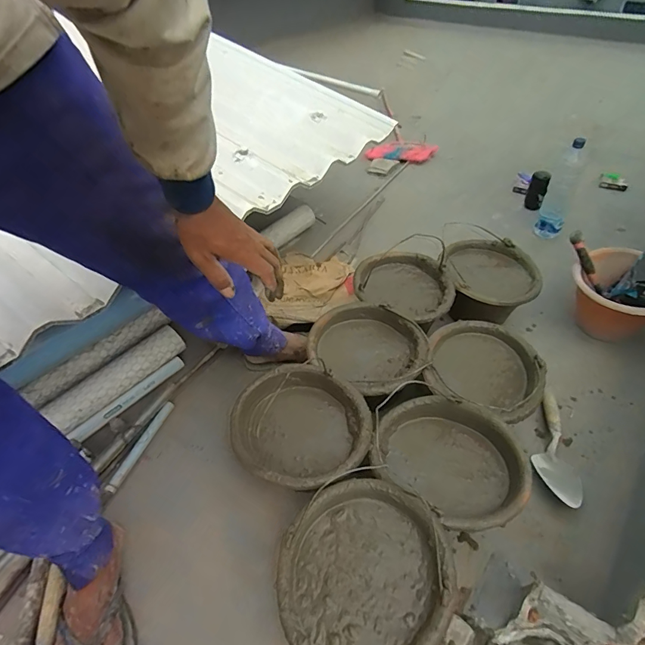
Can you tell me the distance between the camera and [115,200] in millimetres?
561

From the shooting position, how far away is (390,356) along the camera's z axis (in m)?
0.864

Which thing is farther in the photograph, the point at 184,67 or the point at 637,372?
the point at 637,372

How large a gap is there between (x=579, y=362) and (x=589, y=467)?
304mm

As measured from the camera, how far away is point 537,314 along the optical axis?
112.1 cm

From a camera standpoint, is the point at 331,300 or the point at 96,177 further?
the point at 331,300

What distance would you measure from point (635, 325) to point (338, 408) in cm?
80.8

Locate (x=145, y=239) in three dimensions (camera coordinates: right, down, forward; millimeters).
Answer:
(-254, -119, 608)

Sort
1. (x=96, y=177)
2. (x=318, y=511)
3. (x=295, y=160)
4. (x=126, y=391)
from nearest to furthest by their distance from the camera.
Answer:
(x=96, y=177) → (x=318, y=511) → (x=126, y=391) → (x=295, y=160)

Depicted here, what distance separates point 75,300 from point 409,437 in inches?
26.32

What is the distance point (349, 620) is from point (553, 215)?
1283 millimetres

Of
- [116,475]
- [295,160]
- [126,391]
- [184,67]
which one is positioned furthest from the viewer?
[295,160]

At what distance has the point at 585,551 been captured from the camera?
66.2cm

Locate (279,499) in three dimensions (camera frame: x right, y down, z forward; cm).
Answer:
(-8.3, 34.9, 79.2)

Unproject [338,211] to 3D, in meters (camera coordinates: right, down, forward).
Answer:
(0.064, -0.403, 1.503)

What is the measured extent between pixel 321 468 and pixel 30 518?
1.397 feet

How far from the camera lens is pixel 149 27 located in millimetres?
310

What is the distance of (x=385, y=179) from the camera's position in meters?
1.674

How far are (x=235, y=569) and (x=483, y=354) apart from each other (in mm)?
658

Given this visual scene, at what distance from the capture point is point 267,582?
684 millimetres

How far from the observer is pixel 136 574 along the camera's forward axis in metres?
0.707

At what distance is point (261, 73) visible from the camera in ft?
4.194
